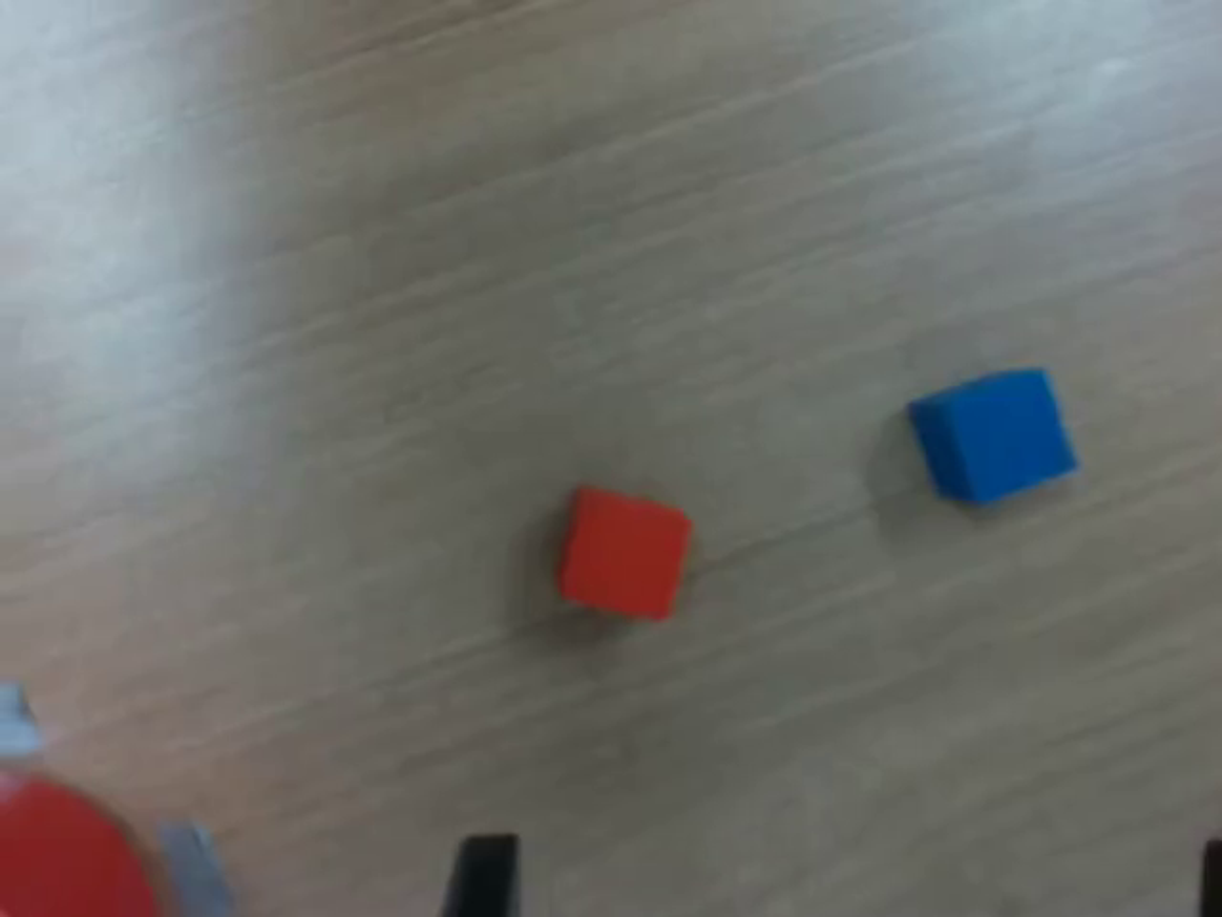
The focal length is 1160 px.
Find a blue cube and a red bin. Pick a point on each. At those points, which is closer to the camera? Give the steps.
Blue cube: pixel (991, 436), depth: about 27.2 cm
Red bin: pixel (67, 864), depth: about 23.9 cm
Compare the depths: 23.9 < 27.2
Answer: red bin
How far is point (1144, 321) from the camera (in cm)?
30.2
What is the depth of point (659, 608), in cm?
26.5
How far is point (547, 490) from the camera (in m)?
0.288
